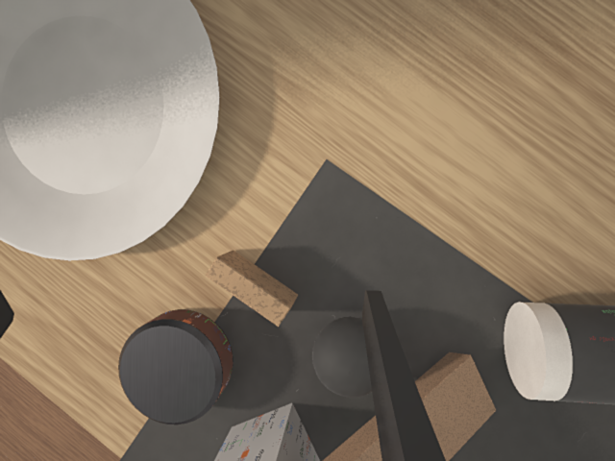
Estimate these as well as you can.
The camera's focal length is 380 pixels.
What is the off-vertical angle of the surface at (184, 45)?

66 deg

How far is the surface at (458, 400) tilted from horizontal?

35 deg

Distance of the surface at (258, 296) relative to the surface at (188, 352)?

3 inches

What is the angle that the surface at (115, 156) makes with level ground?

0 deg

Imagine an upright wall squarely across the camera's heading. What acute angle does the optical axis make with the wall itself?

8 deg

